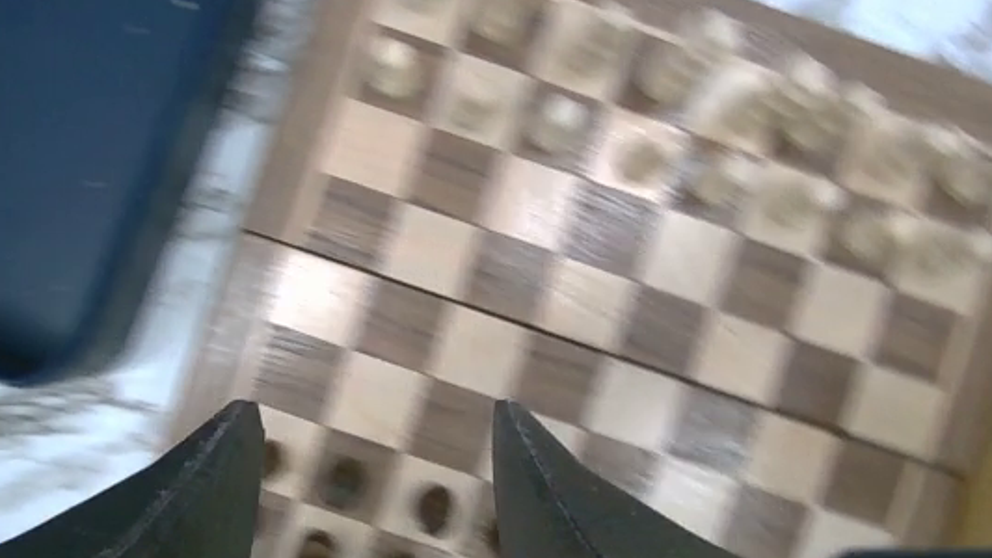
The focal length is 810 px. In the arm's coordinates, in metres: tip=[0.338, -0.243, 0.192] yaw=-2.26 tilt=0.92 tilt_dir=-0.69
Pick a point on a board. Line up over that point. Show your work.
Board: pixel (635, 209)
Going straight down, the gripper lands at: (387, 386)
Error right in the image ≈ 0.092 m
Error up in the image ≈ 0.066 m
Image right, in the arm's axes = (cos(yaw), sin(yaw)) = (cos(-2.26), sin(-2.26)) = (-0.636, -0.772)
Image up, in the arm's axes = (-sin(yaw), cos(yaw)) = (0.772, -0.636)
Move = error right × image right + error up × image up = 0.092 × (-0.636, -0.772) + 0.066 × (0.772, -0.636) = (-0.008, -0.113) m
Target = tip + move = (0.338, -0.243) + (-0.008, -0.113) = (0.330, -0.356) m
Length of the move = √((-0.008)² + (-0.113)²) = 0.113 m
Lined up before the move (within 0.02 m)? 0.113 ≥ 0.02, so no
